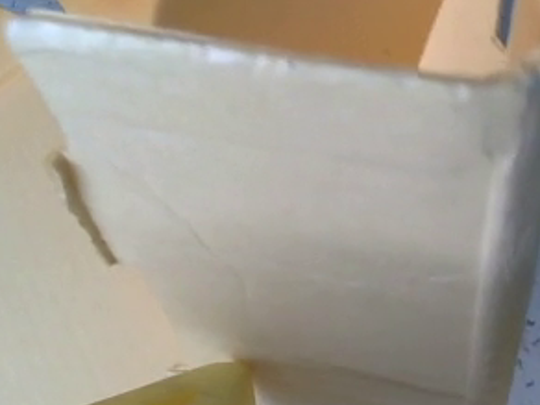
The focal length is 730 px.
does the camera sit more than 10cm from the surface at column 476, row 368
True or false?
false
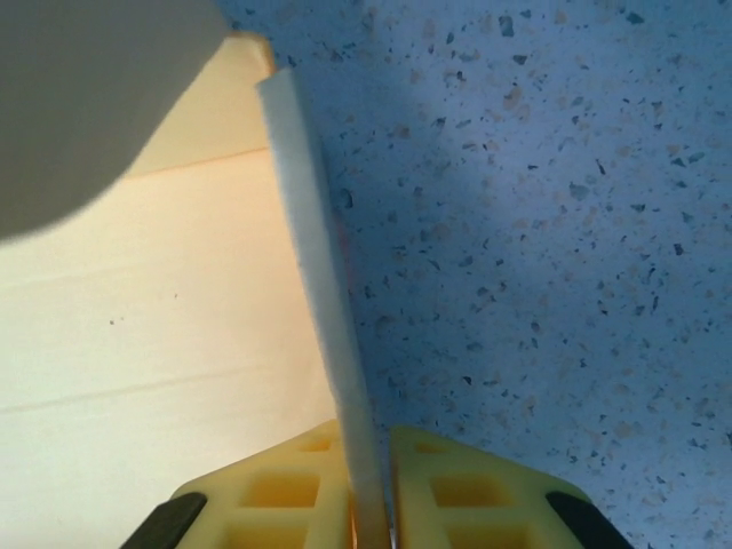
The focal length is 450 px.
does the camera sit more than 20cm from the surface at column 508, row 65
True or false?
false
